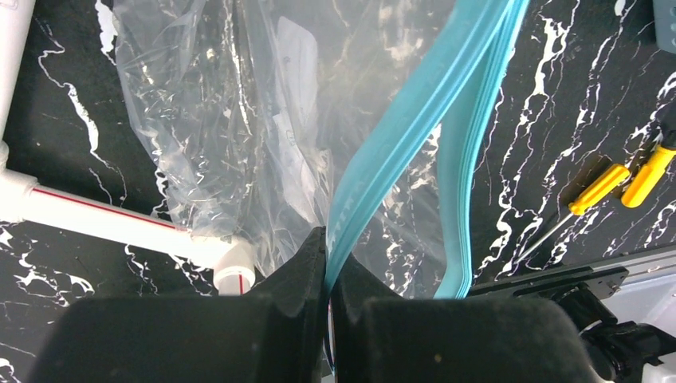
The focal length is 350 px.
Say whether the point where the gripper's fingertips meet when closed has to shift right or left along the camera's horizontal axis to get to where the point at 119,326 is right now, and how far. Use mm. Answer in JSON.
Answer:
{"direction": "left", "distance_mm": 17}

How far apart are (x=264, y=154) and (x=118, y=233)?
126 mm

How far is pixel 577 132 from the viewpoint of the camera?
1.112 ft

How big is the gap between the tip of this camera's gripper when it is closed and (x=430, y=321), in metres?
0.118

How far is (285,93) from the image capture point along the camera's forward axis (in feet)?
0.826

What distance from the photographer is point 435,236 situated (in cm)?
38.6

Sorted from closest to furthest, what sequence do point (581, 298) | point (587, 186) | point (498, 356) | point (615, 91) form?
1. point (498, 356)
2. point (615, 91)
3. point (587, 186)
4. point (581, 298)

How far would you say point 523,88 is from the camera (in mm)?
295

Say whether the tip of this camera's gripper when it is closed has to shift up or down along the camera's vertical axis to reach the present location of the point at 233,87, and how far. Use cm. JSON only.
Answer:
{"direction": "up", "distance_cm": 9.3}

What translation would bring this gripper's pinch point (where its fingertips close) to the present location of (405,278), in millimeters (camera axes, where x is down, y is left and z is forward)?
(83, -92, 270)

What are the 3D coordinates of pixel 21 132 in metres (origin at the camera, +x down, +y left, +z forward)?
(-0.042, 0.207, 0.227)

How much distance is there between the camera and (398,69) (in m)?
0.260

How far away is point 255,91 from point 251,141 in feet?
0.133

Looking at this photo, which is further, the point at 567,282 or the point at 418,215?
the point at 567,282

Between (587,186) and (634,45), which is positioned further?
(587,186)

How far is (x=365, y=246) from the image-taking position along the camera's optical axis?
37.0cm

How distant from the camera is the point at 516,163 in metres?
0.346

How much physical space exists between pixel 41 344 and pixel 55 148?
0.241 metres

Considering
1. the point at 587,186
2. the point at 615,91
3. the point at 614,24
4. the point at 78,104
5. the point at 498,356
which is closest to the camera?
the point at 498,356

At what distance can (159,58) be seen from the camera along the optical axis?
0.720ft

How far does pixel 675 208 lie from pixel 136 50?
0.653 metres

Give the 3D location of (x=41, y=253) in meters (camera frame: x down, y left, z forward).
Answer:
(0.049, 0.243, 0.285)

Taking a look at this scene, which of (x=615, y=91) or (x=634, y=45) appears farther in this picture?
(x=615, y=91)

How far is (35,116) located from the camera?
223 mm

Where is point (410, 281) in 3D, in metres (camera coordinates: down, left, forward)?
(0.107, -0.097, 0.426)

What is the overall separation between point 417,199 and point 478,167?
0.068m

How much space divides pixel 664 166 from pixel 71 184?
1.905 feet
